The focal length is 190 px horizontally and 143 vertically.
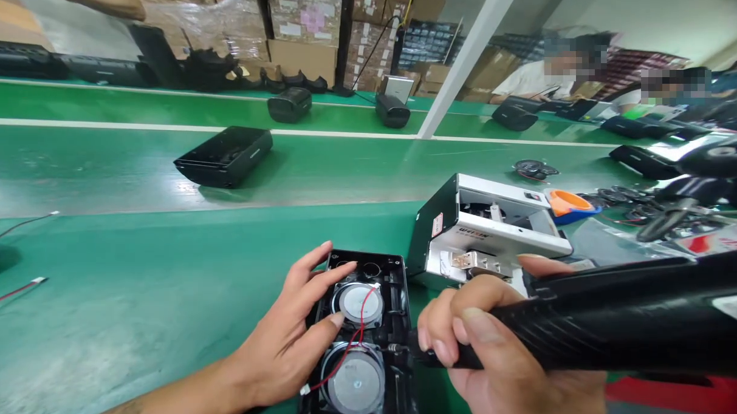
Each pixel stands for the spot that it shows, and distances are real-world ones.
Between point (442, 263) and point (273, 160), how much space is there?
1.556ft

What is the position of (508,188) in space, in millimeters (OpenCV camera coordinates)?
(189, -33, 280)

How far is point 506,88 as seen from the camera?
1546 millimetres

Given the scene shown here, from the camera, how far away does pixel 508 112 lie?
994mm

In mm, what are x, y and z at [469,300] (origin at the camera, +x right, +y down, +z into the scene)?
(63, 78, 124)

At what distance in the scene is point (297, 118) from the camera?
2.110ft

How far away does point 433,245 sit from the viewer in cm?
26.1

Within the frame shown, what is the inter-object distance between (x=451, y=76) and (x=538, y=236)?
62.7 centimetres

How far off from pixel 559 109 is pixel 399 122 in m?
1.481

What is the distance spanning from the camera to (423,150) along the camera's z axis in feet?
2.187

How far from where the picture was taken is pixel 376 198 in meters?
0.429

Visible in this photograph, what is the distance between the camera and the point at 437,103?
0.633 metres

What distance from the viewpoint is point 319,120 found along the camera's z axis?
2.632 ft

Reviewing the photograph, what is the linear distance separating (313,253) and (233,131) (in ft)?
1.541

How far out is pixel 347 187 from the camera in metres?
0.438

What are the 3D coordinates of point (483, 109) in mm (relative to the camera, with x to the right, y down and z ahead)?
(1006, -1137, 1802)
